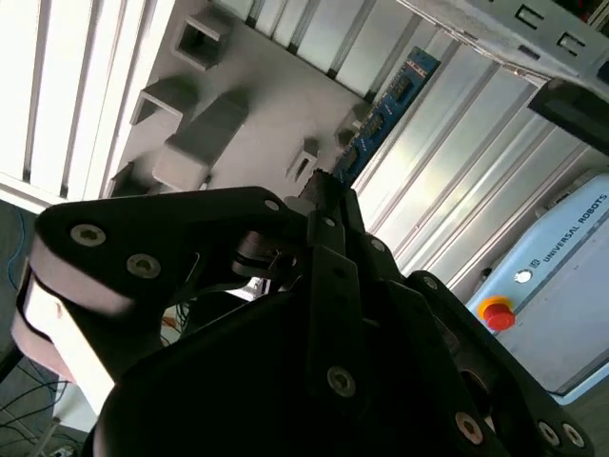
(1) Nearer to camera: the grey block at (205,140), or the pale blue pendant at (561,276)?
Solution: The grey block
(2) Tell me how far it is between pixel (86,357) and pixel (581,261). Use centimeters. No need to be exact.
Solution: Approx. 45 cm
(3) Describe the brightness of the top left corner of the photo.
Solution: Very bright, nearly washed out
(4) What is the true 3D distance from the ram at (385,114) to the grey block at (205,140), in centimeters? No need to be exact.
Solution: Approx. 14 cm
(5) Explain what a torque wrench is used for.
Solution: It is used to tighten a bolt or nut to a set torque.
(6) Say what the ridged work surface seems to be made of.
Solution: It seems to be made of metal, probably aluminium.
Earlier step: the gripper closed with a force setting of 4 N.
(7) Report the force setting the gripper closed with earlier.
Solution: The gripper closed with a force setting of 4 N.
(8) The ram at (385,114) vs pixel (581,261): is the first one nearer the camera? Answer yes or no.
Solution: Yes
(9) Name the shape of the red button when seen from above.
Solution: Round
